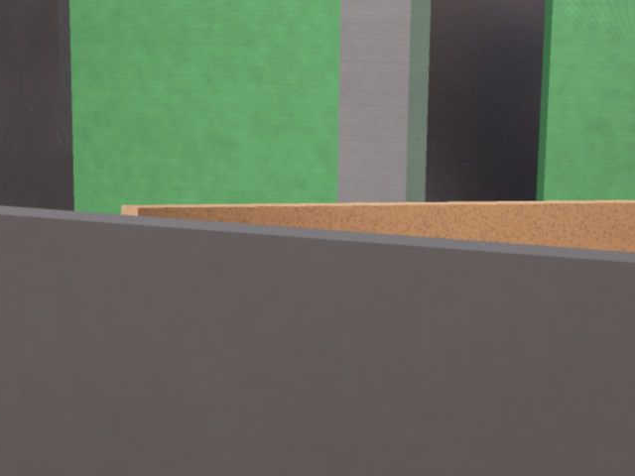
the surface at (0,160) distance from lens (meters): 0.802
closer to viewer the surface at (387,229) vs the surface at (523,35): surface at (387,229)
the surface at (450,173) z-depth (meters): 2.475
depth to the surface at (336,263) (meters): 0.499
